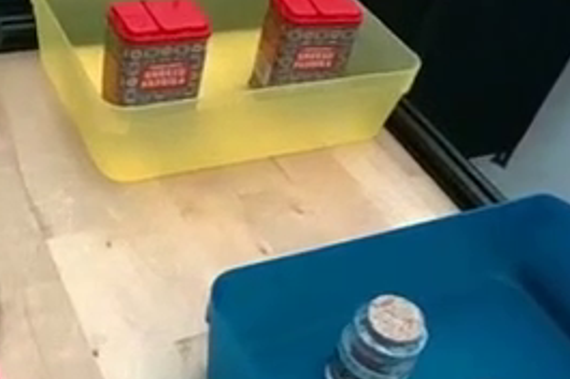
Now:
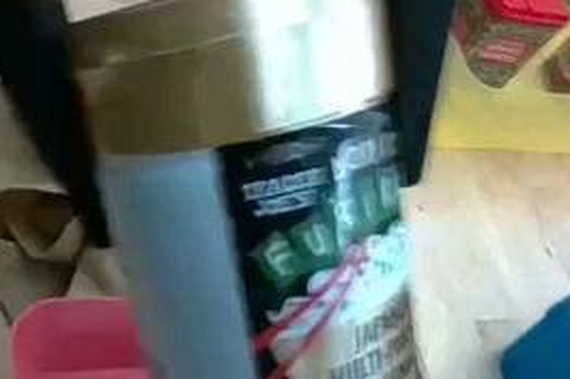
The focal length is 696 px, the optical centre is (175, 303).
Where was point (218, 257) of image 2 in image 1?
out of view
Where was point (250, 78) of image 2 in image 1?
out of view
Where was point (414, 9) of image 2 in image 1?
moved
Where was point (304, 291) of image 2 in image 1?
out of view
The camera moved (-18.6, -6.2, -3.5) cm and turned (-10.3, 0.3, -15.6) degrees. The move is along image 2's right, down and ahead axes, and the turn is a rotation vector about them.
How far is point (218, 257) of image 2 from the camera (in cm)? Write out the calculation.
In image 1: out of view, so can't triangulate
Estimated depth ≈ 12.3 cm
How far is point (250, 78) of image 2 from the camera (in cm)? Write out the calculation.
In image 1: out of view, so can't triangulate
Estimated depth ≈ 10.9 cm
